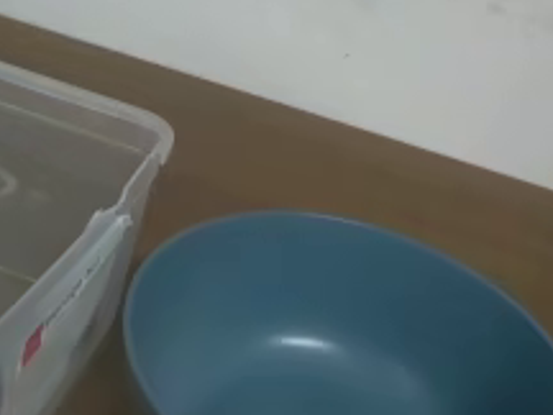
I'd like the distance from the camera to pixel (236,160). Close to 21.6 in.
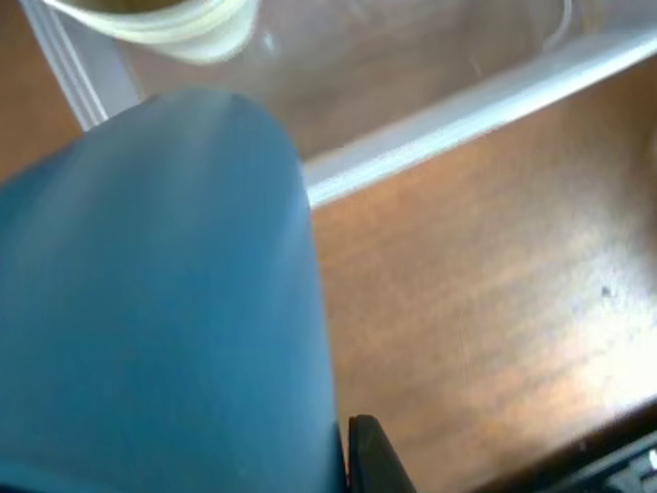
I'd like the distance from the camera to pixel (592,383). Close to 16.9 in.
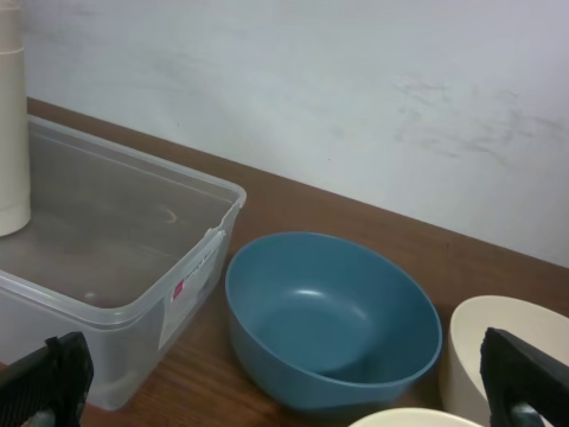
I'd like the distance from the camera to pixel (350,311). Close to 14.5 in.
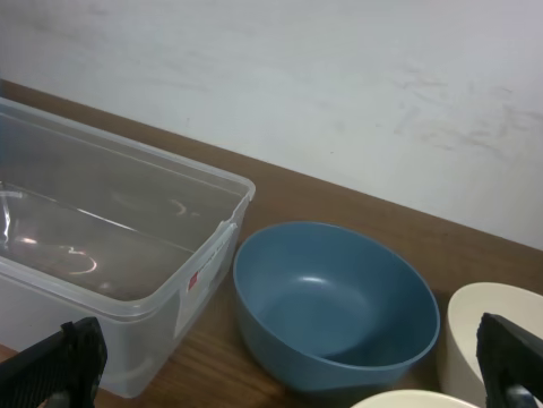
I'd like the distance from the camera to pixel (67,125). Close to 14.6 in.
